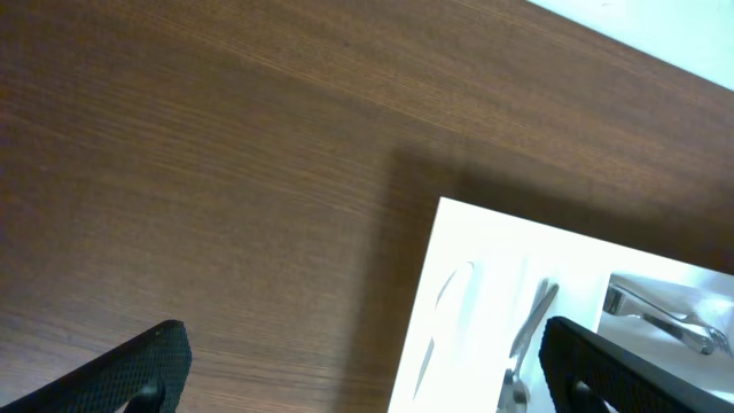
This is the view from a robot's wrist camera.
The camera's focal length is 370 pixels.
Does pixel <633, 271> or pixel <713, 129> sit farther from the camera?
pixel <713, 129>
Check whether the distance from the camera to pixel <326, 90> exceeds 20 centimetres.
Yes.
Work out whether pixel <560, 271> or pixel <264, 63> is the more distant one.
pixel <560, 271>
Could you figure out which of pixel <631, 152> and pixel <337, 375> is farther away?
pixel <631, 152>
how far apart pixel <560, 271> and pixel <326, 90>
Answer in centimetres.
29.0
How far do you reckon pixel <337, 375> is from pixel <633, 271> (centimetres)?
29.2
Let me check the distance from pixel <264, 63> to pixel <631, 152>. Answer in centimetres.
38.8
